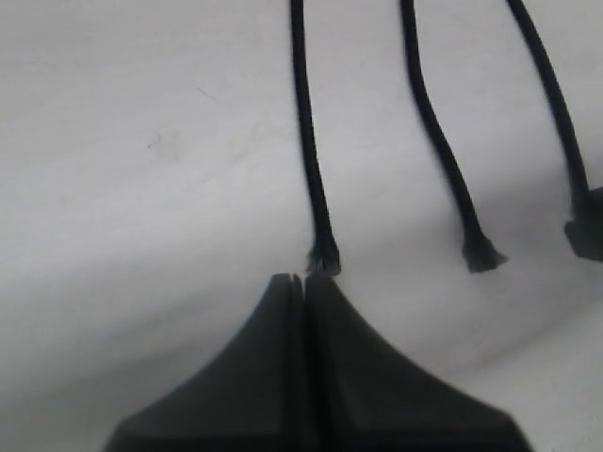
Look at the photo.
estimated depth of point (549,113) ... 11.9 inches
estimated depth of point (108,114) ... 8.6 inches
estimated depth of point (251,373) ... 2.8 inches
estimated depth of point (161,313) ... 8.5 inches
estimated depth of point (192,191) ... 8.9 inches
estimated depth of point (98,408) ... 8.0 inches
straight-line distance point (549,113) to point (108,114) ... 10.4 inches
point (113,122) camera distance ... 8.6 inches
